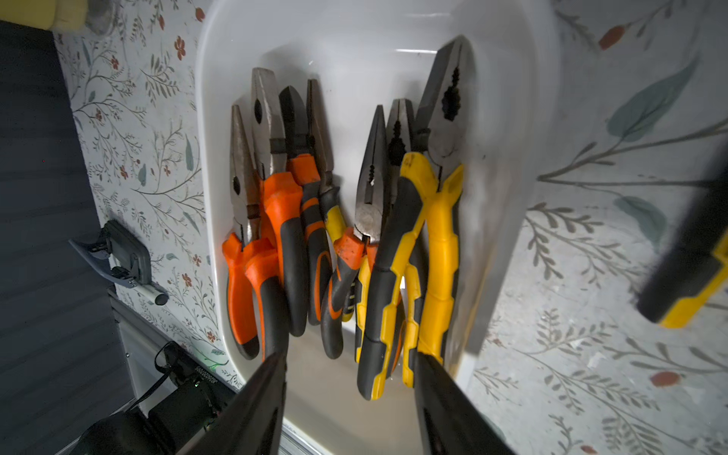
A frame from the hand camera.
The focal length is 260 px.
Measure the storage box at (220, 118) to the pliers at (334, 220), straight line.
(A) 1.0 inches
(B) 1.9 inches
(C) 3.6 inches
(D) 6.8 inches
C
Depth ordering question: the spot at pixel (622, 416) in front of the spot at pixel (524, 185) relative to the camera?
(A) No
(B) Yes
A
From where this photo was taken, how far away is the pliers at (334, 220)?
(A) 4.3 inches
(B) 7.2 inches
B
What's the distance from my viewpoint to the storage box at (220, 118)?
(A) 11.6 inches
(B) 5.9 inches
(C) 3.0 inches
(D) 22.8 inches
B
